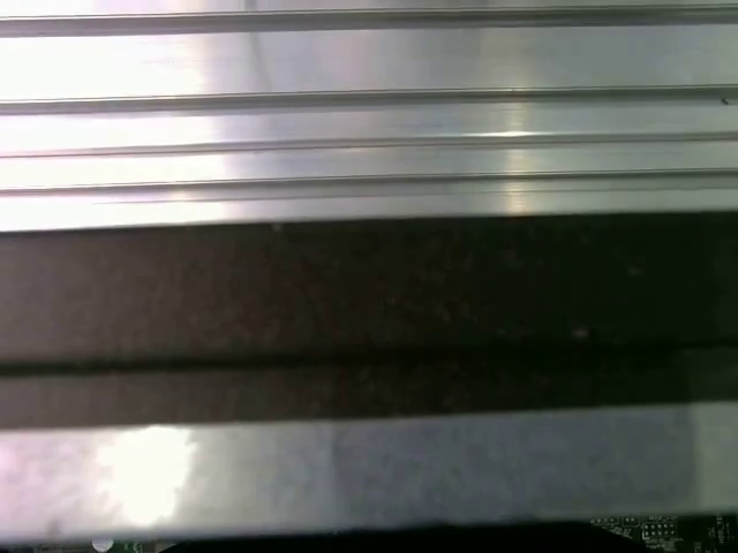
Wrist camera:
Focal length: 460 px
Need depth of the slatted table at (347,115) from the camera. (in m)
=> 0.207
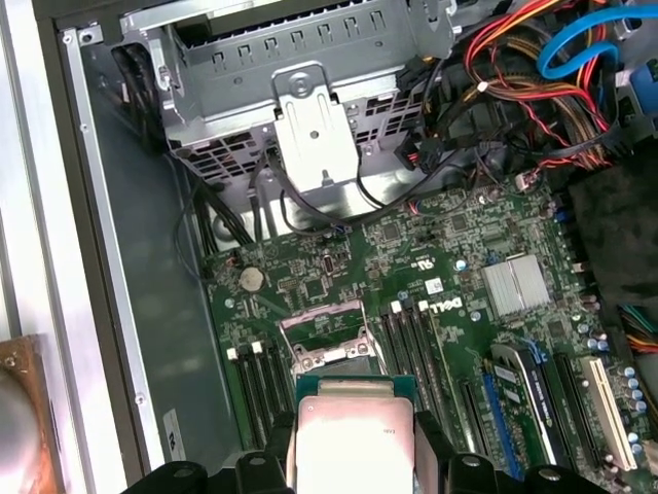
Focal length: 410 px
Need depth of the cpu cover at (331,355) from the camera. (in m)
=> 0.329
